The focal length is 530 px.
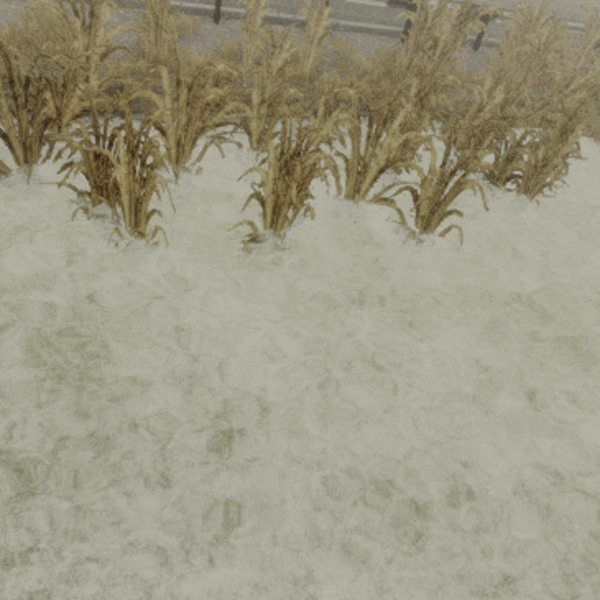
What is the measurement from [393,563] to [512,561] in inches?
34.8

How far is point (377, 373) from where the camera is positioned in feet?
16.1

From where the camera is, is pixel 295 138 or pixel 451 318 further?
pixel 295 138

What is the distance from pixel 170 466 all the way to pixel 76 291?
193 centimetres

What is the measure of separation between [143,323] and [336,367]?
176cm

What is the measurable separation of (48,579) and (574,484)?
3.86 meters

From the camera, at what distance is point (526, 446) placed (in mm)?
4646

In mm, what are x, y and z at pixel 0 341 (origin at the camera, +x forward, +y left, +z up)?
(4439, 2366, -290)

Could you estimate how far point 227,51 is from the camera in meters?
7.64

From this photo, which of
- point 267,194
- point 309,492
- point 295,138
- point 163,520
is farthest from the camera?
point 295,138

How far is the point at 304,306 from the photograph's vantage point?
211 inches

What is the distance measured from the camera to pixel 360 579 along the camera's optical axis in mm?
3673

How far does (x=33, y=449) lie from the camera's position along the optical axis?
389 cm

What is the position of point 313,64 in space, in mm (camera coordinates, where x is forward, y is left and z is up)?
(7716, -209, 3653)

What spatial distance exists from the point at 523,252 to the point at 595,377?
2046mm

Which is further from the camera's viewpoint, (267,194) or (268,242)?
(268,242)

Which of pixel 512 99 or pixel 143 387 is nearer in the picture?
pixel 143 387

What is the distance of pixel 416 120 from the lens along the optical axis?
664cm

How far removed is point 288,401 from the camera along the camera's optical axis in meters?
4.52

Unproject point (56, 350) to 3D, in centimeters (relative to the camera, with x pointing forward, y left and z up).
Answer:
(447, 194, -37)

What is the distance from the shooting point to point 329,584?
11.9 ft

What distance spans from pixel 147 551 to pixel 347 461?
1.50m

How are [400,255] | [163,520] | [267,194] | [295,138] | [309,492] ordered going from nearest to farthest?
[163,520]
[309,492]
[267,194]
[400,255]
[295,138]
